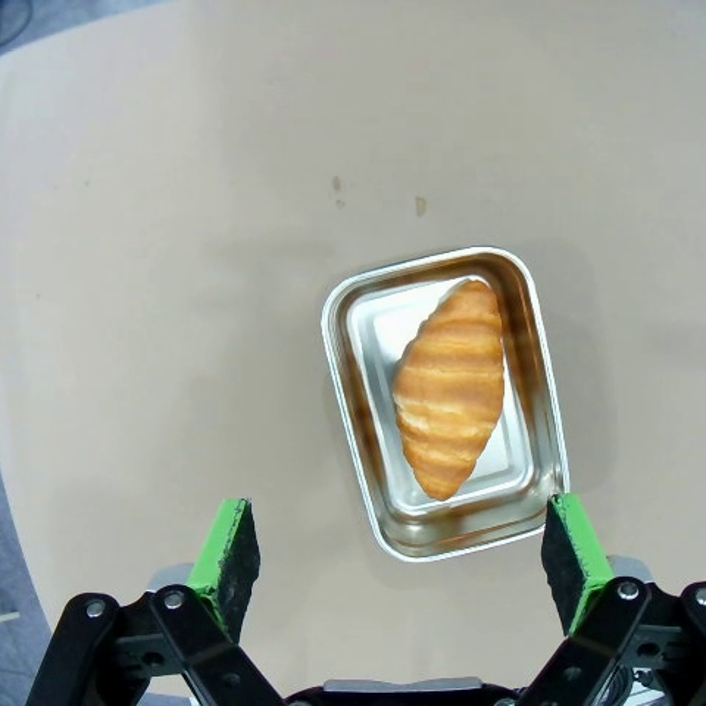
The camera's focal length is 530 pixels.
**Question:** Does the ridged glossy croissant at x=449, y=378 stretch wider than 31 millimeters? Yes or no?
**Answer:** Yes

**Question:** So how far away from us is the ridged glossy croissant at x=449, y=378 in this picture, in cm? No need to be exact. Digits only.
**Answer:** 32

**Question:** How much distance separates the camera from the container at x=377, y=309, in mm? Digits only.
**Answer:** 355

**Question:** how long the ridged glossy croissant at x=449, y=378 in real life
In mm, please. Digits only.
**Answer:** 131

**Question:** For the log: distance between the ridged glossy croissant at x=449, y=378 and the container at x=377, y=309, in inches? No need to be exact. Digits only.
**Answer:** 3

